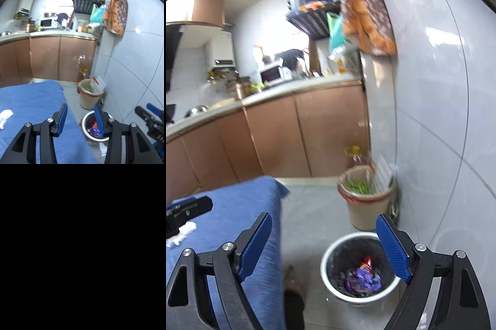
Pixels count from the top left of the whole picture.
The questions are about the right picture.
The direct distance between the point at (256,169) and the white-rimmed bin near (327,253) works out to 101 cm.
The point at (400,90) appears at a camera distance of 54 cm.
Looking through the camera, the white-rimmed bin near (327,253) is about 43 cm away.
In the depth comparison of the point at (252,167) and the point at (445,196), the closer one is the point at (445,196).
